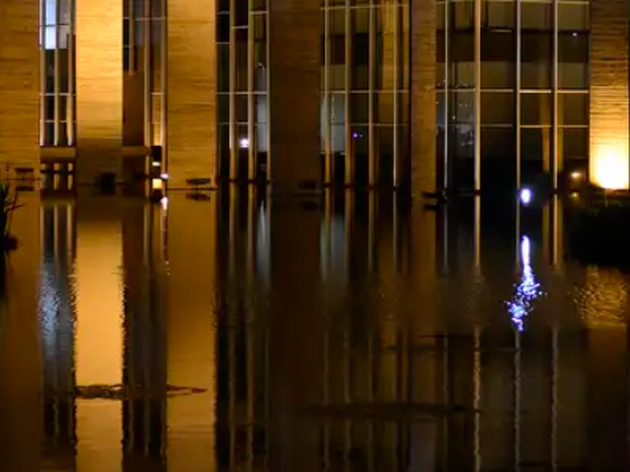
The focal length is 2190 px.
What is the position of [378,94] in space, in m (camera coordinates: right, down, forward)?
(1.28, -2.84, 44.10)

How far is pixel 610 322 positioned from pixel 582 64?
27.8 m

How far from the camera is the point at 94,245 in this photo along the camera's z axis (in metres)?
24.7

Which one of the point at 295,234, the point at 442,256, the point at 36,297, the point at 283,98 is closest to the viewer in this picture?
the point at 36,297

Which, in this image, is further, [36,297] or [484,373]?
[36,297]

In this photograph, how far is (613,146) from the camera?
116 feet

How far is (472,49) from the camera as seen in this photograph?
41.6 m

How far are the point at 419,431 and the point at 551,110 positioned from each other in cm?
3224

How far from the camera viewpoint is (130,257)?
22.5m

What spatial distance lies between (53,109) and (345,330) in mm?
42238

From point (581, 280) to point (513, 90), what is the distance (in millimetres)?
23153

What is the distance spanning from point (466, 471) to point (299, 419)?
1.56m

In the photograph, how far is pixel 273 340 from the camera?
14023mm

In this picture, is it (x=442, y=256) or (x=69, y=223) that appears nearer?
(x=442, y=256)

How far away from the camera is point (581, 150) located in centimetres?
4256

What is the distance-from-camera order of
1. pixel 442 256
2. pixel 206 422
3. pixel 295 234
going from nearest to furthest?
pixel 206 422, pixel 442 256, pixel 295 234

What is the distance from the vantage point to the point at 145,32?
5186 centimetres

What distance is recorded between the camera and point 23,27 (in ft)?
140

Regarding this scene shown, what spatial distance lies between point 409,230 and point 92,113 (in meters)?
14.7

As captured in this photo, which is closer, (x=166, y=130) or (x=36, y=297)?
(x=36, y=297)

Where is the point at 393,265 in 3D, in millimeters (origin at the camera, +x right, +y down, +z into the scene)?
(747, 285, 20971)

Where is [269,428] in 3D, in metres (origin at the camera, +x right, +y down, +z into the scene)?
(-0.21, 0.89, 10.23)

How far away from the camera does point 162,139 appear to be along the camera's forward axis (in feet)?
168
